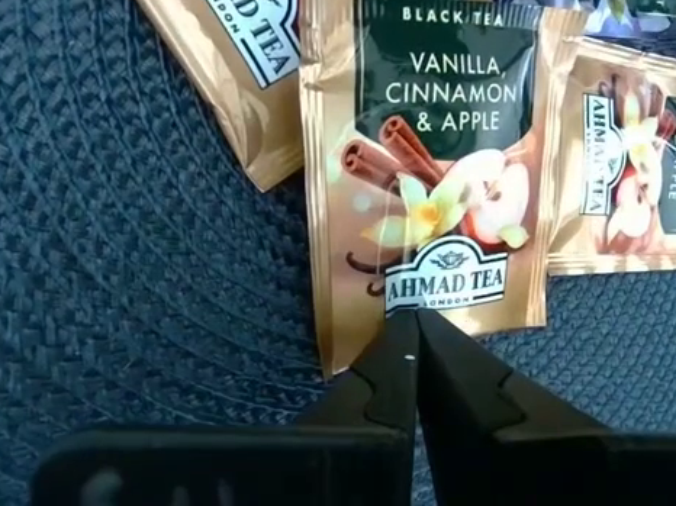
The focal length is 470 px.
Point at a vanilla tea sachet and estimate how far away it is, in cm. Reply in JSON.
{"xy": [433, 76], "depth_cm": 9.3}
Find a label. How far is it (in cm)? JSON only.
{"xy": [453, 279], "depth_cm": 10.4}
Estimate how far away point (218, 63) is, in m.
0.086
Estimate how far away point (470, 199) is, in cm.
10.3
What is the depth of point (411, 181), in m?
0.097
